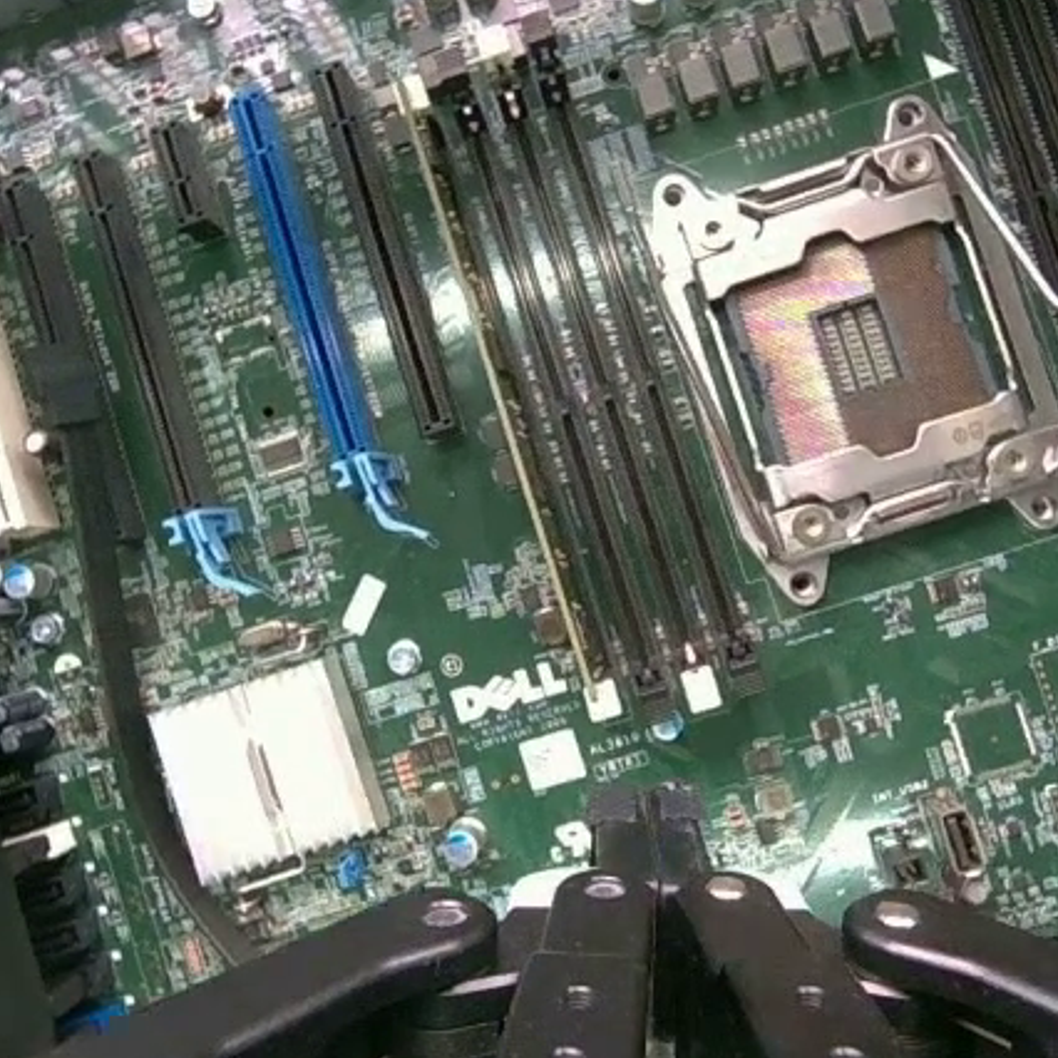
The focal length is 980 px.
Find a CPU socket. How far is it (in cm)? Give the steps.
Location: (860, 346)
Opposite edges: (812, 171), (925, 523)
Apparent size = √((925 − 812)² + (523 − 171)²) = 370 px
Real size ≈ 8.3 cm
Depth = focal length × real size ÷ apparent size = 980 × 8.3 ÷ 370 = 22.0 cm
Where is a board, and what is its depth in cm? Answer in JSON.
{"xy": [1014, 669], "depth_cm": 21.8}
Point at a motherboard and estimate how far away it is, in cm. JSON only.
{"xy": [666, 259], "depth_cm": 22.4}
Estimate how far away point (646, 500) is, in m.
0.223
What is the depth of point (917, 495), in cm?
21.5
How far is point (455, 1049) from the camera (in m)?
0.096
